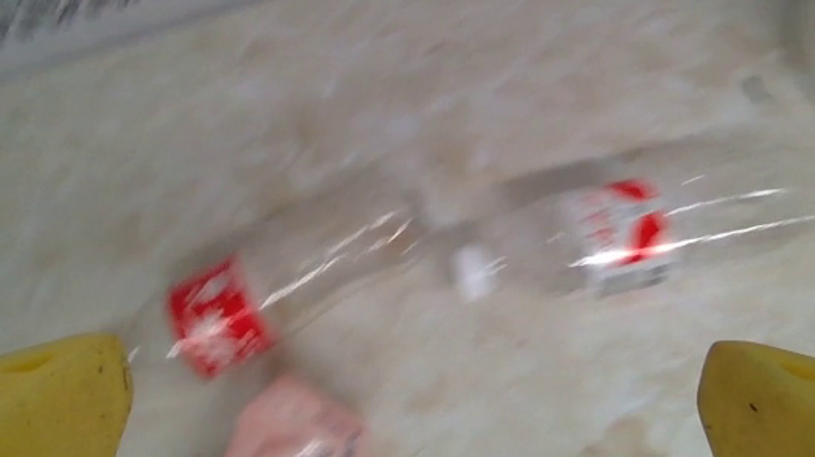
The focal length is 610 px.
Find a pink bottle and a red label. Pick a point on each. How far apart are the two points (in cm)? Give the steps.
Pink bottle: at (293, 454), depth ≈ 30.3 cm
Red label: at (221, 330), depth ≈ 34.5 cm
Offset across the image ≈ 6.9 cm
Depth offset = 34.5 − 30.3 = 4.2 cm
Distance = √(offset across the image² + depth offset²) = √(6.9² + 4.2²) = 8.1 cm
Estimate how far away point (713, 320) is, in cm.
37.0
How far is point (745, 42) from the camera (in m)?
0.470
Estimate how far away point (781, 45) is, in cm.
46.4
